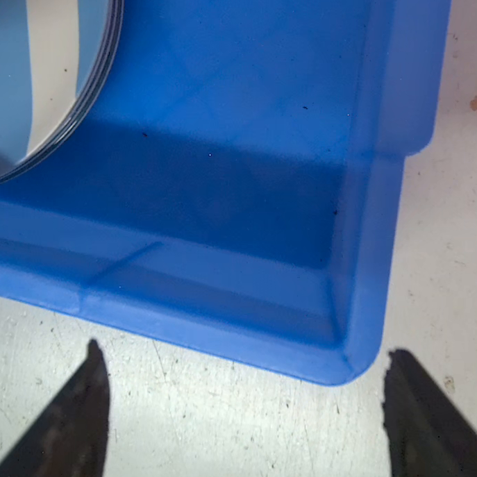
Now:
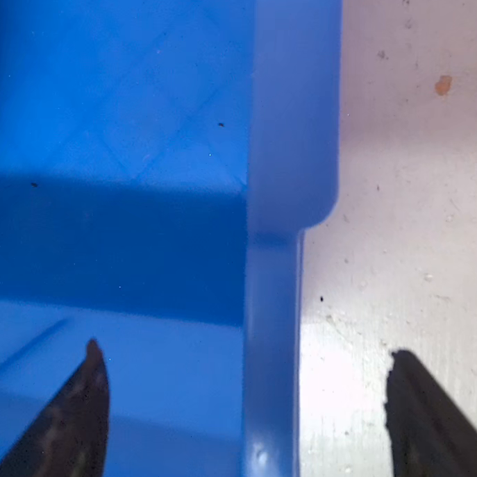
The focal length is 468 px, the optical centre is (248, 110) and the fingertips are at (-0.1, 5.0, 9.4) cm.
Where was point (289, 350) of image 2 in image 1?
[390, 236]
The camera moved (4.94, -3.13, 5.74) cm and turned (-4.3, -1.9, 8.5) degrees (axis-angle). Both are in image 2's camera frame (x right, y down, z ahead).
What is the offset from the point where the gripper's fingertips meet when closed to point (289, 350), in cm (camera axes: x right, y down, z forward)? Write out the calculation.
Match in image 1: (390, 236)
Lens distortion: small
Without the rotation = (390, 236) rotated by (4.3, 1.9, -8.5) degrees = (419, 177)
Shift in y = 177 - 350 = -173 px
Pixels from centre = 177 - 110 = 67 px
Depth = (focal length × move down - pixels from centre × move ahead) / shift = (468 × (-3.13) - 67 × 5.74) / (-173) = (-1464.84 - 384.58) / (-173) = -1849.42 / (-173) = 10.7 cm
Right of the camera ≈ 0.9 cm
Down from the camera ≈ 5.1 cm
From the fingertips = (right, down, depth) - fingertips = (0.9, 5.1, 10.7) - (-0.1, 5.0, 9.4) = (1.0, 0.1, 1.3) cm
Is that point where the fingertips would close? maybe
